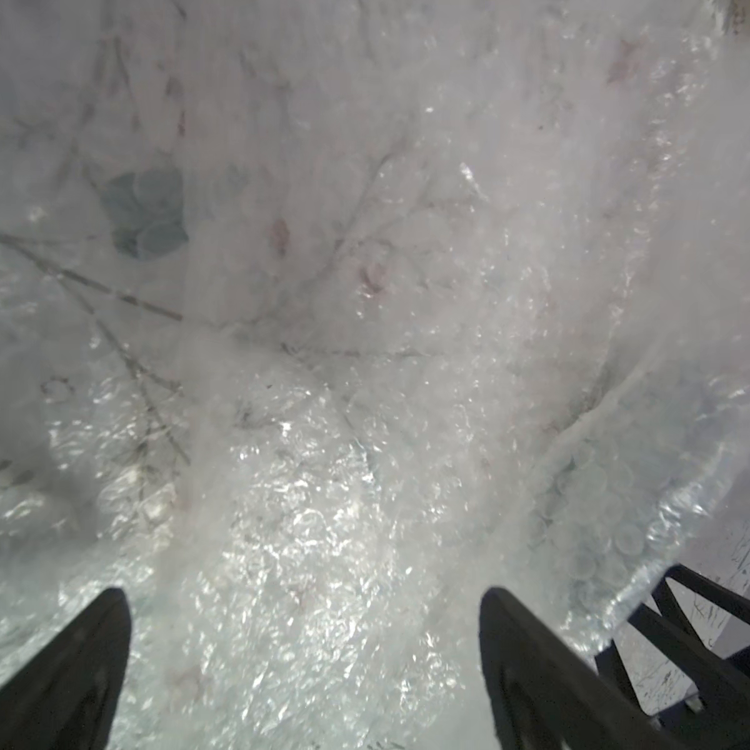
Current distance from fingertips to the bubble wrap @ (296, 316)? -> Roughly 6.7 cm.
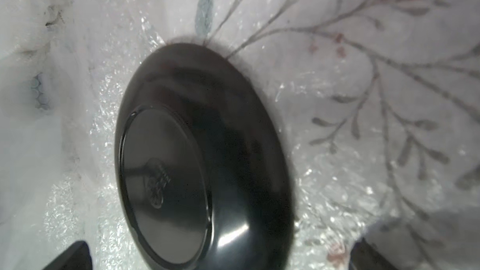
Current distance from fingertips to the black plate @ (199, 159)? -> Roughly 4.3 cm.
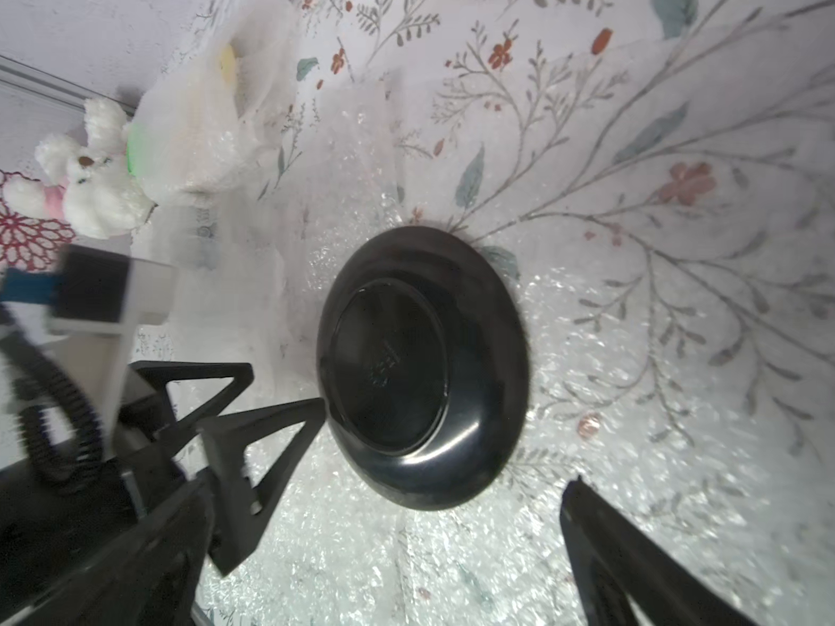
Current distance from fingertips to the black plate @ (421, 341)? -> Roughly 10.1 cm.
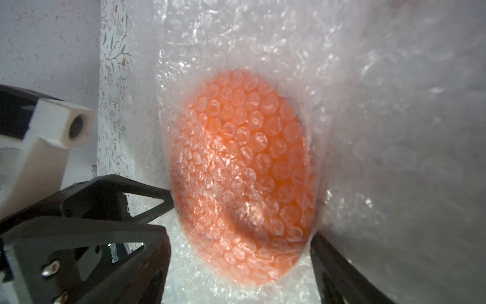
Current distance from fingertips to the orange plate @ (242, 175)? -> Roughly 3.8 cm.
